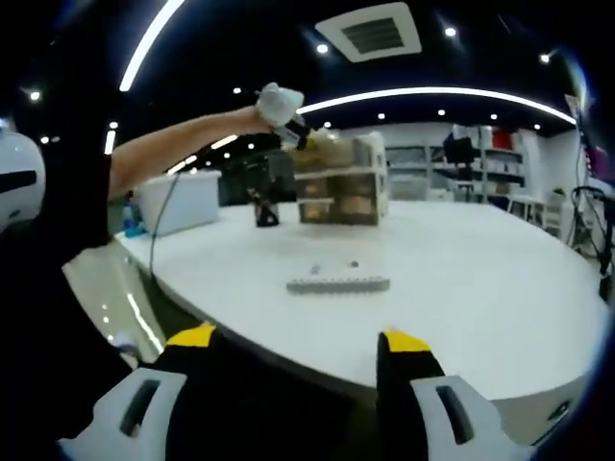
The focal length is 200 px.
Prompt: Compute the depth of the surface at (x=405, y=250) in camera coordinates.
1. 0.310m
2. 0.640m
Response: 1

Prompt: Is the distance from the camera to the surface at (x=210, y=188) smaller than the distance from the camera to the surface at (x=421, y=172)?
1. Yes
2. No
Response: 1

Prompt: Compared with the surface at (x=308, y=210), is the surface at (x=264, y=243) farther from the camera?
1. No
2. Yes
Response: 1

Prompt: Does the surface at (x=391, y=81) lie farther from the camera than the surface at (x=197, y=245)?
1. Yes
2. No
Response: 1

